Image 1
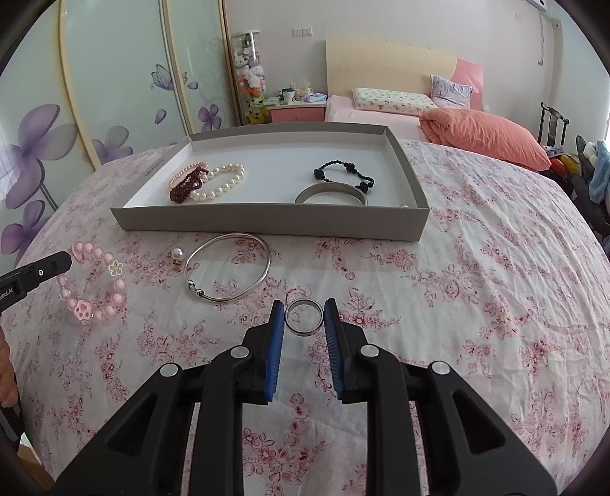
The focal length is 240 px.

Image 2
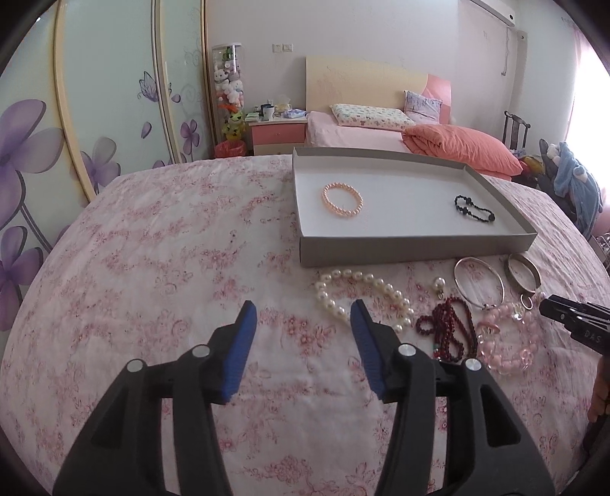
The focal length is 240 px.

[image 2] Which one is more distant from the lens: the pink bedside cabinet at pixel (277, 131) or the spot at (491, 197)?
Probably the pink bedside cabinet at pixel (277, 131).
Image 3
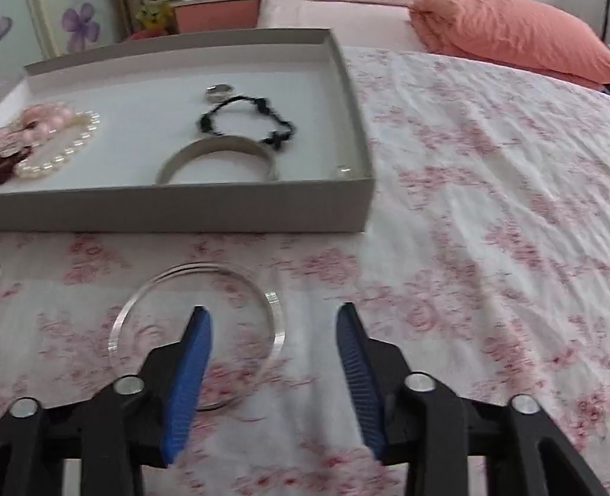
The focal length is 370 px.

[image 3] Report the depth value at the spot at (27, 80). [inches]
10.9 in, roughly.
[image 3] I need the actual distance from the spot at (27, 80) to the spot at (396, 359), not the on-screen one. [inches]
approx 16.7 in
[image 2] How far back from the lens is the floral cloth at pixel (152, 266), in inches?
The camera is 7.9 in from the floral cloth at pixel (152, 266).
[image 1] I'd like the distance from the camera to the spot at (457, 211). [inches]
I'd estimate 8.4 in.
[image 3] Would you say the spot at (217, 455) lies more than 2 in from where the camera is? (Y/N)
Y
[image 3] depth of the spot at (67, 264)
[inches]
Depth: 6.4 in.
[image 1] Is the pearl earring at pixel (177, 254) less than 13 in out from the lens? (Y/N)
Y
